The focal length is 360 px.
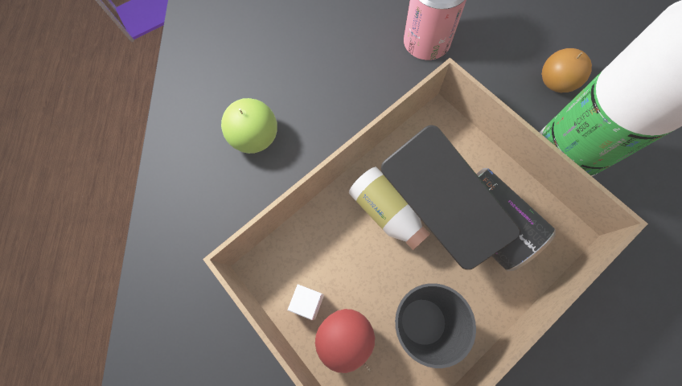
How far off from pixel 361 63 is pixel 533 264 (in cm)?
38.0

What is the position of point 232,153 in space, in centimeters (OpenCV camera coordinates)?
(-16.1, -5.8, 53.5)

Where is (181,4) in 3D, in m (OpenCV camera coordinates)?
(-0.275, -0.325, 0.625)

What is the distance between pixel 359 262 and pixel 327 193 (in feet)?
0.343

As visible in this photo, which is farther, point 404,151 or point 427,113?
point 427,113

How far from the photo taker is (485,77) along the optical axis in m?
0.553

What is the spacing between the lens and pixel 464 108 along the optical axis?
0.519 metres

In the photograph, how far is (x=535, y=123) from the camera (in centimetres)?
52.7

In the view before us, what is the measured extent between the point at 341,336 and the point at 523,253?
0.725 ft

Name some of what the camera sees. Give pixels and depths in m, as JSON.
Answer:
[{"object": "bottle", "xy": [388, 207], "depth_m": 0.444}, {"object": "block", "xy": [306, 302], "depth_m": 0.432}, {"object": "phone", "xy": [449, 198], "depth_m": 0.399}, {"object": "cup", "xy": [435, 326], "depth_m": 0.444}]

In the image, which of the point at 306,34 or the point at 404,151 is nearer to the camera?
the point at 404,151

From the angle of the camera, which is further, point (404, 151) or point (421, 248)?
point (421, 248)

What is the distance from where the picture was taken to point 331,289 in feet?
1.531

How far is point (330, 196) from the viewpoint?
1.655 feet

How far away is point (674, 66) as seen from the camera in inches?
11.12

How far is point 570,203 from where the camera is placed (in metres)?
0.474

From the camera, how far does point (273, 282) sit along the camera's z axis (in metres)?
0.473

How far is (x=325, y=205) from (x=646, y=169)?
44.4 centimetres
